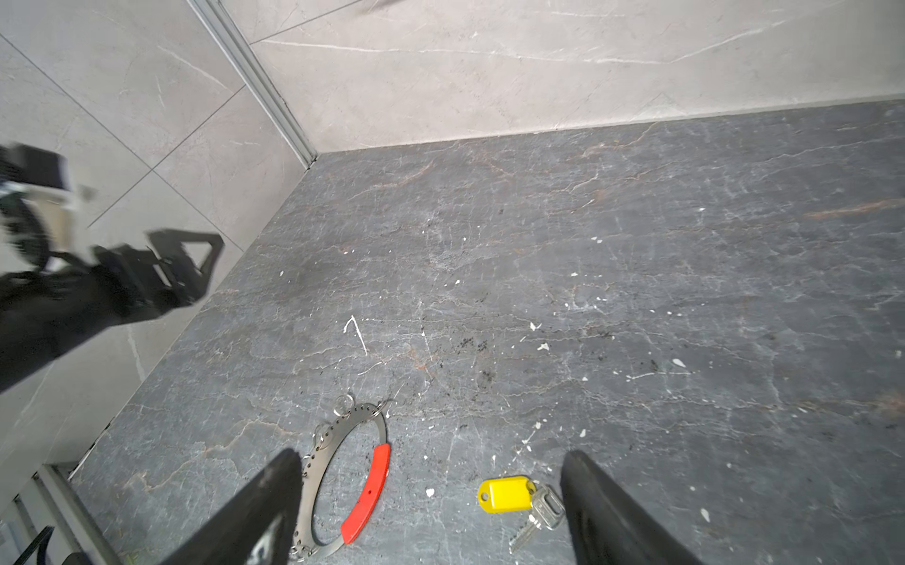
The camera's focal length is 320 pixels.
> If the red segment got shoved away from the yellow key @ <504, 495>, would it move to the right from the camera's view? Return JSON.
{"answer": "no"}
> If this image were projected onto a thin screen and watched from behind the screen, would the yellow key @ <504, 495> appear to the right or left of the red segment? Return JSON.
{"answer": "left"}
